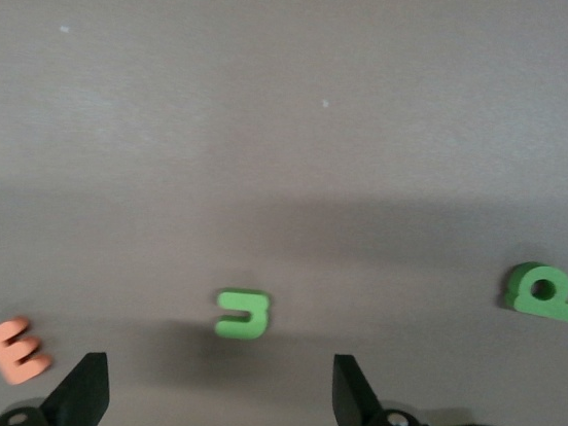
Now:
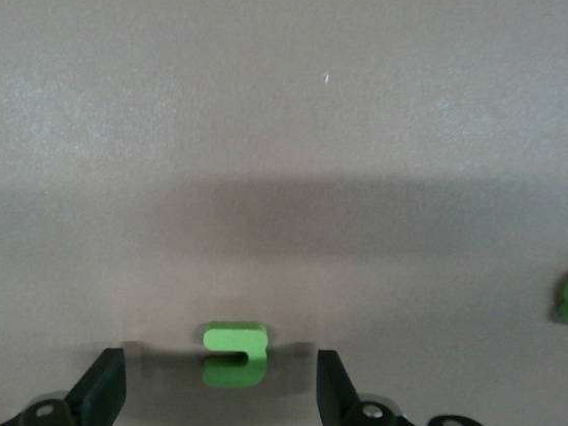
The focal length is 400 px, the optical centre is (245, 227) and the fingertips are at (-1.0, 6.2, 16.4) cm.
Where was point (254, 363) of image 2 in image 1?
[257, 320]
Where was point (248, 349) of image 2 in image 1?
[253, 310]
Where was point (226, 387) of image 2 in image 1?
[233, 338]
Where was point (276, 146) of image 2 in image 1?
[283, 154]
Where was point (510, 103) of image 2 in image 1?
[470, 130]
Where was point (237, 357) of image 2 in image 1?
[244, 315]
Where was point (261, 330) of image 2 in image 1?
[264, 296]
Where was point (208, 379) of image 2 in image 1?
[218, 330]
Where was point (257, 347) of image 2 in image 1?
[260, 308]
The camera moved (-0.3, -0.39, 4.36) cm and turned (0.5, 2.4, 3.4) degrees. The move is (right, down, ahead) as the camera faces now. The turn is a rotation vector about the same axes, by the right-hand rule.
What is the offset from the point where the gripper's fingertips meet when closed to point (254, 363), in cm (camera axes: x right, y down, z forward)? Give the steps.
Match in image 1: (257, 320)
Lens distortion: small
With the camera's turn undone = (257, 320) rotated by (-0.5, -2.4, -3.4) degrees = (246, 323)
Parallax in y = 323 - 363 = -40 px
Pixels from centre = 323 - 227 = 96 px
Depth = (focal length * move down - pixels from centre * move ahead) / parallax = (400 * (-0.39) - 96 * 4.36) / (-40) = (-156 - 418.56) / (-40) = -574.56 / (-40) = 14.4 cm
Right of the camera = (x - centre x) * depth / focal length = (254 - 245) * 14.4 / 400 = 0.3 cm
Down from the camera = (y - centre y) * depth / focal length = (363 - 227) * 14.4 / 400 = 4.9 cm
Offset = (right, down, depth) - fingertips = (0.3, 4.9, 14.4) - (-1.0, 6.2, 16.4) = (1.3, -1.3, -2.0) cm
Between the fingers? maybe
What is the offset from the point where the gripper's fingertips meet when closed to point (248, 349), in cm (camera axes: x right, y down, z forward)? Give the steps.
Match in image 1: (253, 310)
Lens distortion: small
With the camera's turn undone = (253, 310) rotated by (-0.5, -2.4, -3.4) degrees = (241, 314)
Parallax in y = 314 - 349 = -35 px
Pixels from centre = 314 - 227 = 87 px
Depth = (focal length * move down - pixels from centre * move ahead) / parallax = (400 * (-0.39) - 87 * 4.36) / (-35) = (-156 - 379.32) / (-35) = -535.32 / (-35) = 15.3 cm
Right of the camera = (x - centre x) * depth / focal length = (248 - 245) * 15.3 / 400 = 0.1 cm
Down from the camera = (y - centre y) * depth / focal length = (349 - 227) * 15.3 / 400 = 4.7 cm
Offset = (right, down, depth) - fingertips = (0.1, 4.7, 15.3) - (-1.0, 6.2, 16.4) = (1.1, -1.5, -1.1) cm
Between the fingers? maybe
